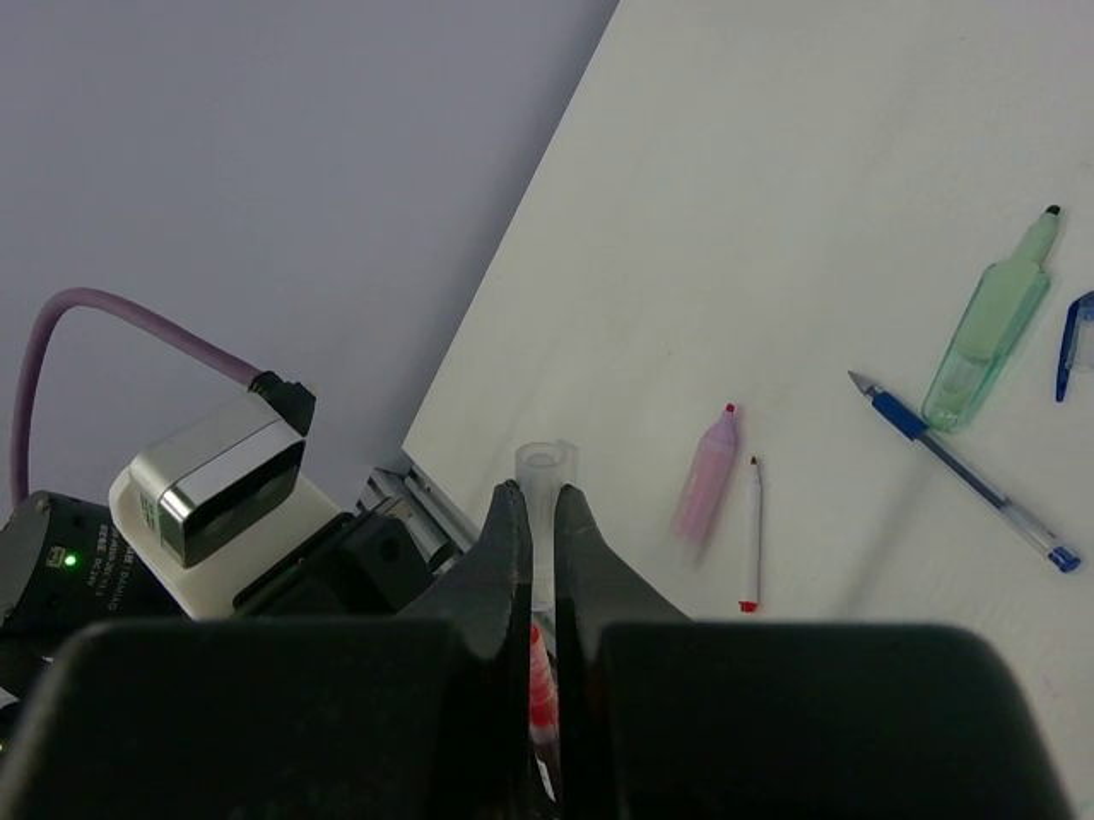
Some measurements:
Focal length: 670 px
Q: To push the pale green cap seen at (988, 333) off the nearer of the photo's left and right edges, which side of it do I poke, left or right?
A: left
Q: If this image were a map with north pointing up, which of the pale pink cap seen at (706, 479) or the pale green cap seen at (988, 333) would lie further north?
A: the pale green cap
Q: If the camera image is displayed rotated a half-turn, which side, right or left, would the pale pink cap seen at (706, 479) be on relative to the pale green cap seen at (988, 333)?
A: right
